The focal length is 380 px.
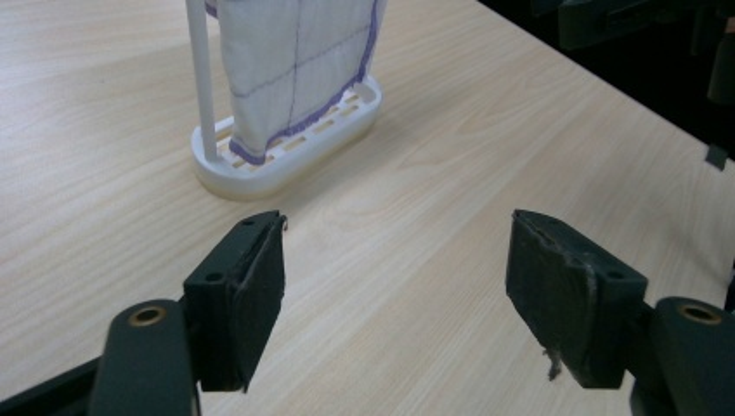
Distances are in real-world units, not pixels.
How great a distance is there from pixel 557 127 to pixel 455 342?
282 millimetres

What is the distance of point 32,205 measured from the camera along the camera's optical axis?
218 mm

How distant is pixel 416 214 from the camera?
0.926ft

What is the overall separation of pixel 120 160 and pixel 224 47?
0.135 meters

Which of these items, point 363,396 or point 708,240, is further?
point 708,240

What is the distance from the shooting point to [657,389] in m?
0.061

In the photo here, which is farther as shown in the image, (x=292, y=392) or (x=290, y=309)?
(x=290, y=309)

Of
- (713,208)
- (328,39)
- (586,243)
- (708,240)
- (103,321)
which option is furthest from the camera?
(713,208)

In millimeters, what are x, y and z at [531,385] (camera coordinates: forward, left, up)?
(223, -98, -106)

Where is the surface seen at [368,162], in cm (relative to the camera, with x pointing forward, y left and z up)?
(30.3, 0.0, 3.7)

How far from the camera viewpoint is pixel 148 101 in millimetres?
287

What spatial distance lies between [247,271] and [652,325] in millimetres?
73

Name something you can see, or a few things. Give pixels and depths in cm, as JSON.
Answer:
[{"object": "cloth", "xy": [290, 59], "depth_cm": 19.8}]

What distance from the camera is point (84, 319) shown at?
0.189 meters

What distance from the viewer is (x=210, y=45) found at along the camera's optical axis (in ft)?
1.132

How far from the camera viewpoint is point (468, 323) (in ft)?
0.782

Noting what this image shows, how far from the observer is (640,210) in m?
0.348

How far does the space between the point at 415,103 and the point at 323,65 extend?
0.155 metres
